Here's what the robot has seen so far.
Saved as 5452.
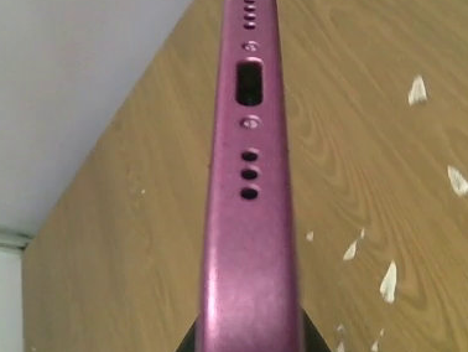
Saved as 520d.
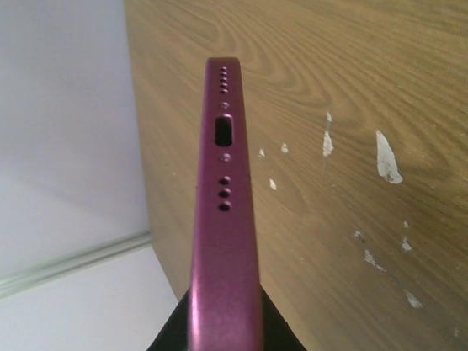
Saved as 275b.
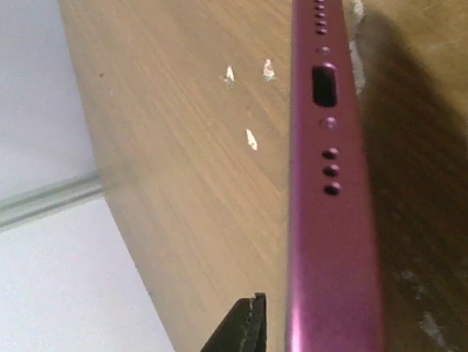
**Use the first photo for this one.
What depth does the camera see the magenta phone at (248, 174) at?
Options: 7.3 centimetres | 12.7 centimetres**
7.3 centimetres

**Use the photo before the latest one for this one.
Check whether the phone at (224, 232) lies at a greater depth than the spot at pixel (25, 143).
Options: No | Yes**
No

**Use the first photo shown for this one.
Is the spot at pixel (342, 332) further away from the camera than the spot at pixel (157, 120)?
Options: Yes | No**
No

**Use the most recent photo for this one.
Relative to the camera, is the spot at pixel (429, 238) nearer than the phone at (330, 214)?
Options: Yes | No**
No

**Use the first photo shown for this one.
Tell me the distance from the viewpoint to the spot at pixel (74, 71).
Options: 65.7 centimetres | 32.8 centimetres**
65.7 centimetres

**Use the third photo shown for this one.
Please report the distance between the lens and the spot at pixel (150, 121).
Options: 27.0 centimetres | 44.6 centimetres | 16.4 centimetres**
27.0 centimetres

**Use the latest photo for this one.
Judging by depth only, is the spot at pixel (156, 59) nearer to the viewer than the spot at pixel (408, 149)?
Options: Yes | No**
No

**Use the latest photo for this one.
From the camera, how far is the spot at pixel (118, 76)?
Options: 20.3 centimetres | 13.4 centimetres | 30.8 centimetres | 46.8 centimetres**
30.8 centimetres

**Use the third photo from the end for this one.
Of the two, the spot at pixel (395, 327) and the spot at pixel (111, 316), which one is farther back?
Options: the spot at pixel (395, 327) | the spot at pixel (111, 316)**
the spot at pixel (111, 316)

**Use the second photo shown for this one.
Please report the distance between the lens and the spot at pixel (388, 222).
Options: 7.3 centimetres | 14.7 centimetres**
14.7 centimetres

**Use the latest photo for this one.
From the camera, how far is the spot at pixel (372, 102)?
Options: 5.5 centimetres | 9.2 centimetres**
9.2 centimetres

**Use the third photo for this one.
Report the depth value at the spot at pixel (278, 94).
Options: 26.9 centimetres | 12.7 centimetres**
12.7 centimetres

